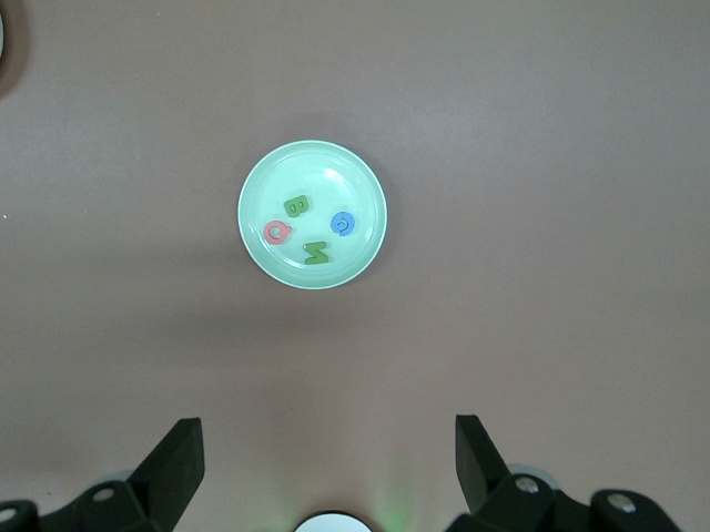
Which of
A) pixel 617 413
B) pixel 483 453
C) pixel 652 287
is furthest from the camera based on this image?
pixel 617 413

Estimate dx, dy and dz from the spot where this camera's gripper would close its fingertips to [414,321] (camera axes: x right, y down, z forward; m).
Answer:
(0.093, 0.019, 0.459)

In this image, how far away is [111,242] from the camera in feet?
1.984

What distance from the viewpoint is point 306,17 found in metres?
0.544

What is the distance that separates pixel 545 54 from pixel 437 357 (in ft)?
1.424

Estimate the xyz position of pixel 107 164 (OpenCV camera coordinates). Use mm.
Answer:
(-343, -142, 583)

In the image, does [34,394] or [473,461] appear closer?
[473,461]

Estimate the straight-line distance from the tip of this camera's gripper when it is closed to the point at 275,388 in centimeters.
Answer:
51.0

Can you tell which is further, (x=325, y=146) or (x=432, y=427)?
(x=432, y=427)

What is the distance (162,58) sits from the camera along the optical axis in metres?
0.556

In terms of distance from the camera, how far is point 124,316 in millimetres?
627

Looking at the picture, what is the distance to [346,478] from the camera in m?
0.675

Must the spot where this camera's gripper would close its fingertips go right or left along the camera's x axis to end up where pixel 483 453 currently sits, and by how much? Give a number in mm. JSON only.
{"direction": "right", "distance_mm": 46}

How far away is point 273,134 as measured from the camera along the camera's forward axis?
0.573 m

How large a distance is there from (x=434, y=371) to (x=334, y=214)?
0.901 ft

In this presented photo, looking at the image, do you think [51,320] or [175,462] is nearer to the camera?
[175,462]

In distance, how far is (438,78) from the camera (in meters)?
0.556

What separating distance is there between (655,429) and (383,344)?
44.1 cm

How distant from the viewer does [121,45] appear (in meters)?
0.553

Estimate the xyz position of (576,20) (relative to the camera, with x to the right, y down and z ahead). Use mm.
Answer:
(278, -315, 540)

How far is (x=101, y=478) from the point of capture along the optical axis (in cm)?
68.1

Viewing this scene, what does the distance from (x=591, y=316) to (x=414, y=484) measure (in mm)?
375

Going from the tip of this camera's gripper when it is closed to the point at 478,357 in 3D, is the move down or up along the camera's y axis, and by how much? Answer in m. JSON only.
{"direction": "down", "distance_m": 0.073}

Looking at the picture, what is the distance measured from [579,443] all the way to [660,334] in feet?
0.673

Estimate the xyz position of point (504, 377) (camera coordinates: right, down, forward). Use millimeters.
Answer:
(219, 164, 638)

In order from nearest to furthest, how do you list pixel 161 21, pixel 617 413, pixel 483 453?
pixel 483 453, pixel 161 21, pixel 617 413

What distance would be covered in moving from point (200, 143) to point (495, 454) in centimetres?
56.6
